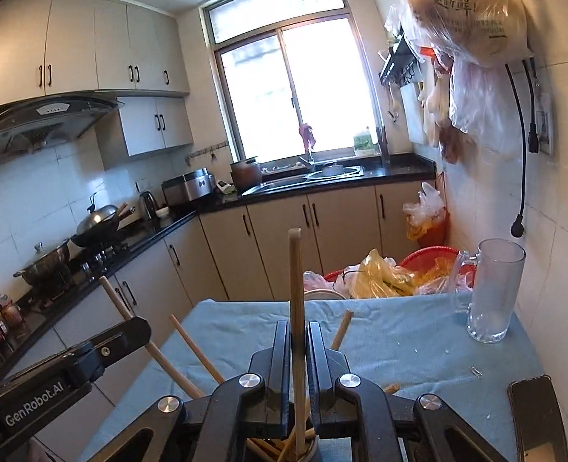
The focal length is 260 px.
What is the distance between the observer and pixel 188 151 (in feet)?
6.82

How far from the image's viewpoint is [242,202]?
60.07 inches

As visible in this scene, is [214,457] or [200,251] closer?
[214,457]

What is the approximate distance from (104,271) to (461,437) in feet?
3.99

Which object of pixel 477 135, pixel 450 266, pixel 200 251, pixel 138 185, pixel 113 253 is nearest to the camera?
pixel 477 135

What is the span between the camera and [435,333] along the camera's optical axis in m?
0.35

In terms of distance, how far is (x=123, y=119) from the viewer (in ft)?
4.31

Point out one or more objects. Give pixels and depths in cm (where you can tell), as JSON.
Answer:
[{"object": "dark phone", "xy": [539, 426]}, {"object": "red basket", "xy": [430, 256], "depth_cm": 79.6}, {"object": "wooden chopstick", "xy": [296, 290]}, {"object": "tabletop", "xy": [405, 333], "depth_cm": 37.9}, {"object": "clear glass mug", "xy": [493, 290]}]

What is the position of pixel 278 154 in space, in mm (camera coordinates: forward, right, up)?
(2018, -48, 608)

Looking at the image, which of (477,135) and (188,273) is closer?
(477,135)

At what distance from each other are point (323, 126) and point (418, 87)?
0.86 meters

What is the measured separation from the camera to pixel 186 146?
205.6cm

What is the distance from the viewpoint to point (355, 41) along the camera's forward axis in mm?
1479

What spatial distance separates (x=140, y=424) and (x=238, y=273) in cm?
171.5

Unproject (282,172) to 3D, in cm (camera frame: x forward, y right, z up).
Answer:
(193.0, -1.3, 43.6)

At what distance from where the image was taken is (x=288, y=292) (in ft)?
5.51

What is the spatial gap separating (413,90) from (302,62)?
3.053 feet

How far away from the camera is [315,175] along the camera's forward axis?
1551 mm
